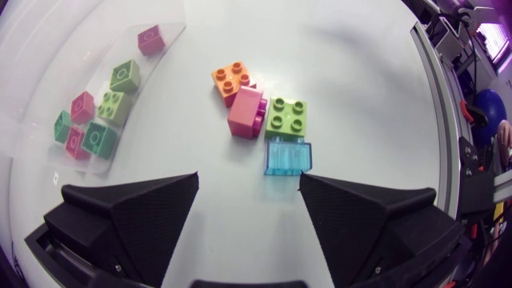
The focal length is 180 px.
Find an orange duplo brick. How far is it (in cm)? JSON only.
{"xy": [230, 76], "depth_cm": 15.8}
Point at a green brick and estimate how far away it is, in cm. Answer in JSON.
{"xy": [285, 126], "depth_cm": 14.3}
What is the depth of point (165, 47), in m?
0.196
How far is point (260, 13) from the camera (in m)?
0.224
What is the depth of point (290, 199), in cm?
13.8
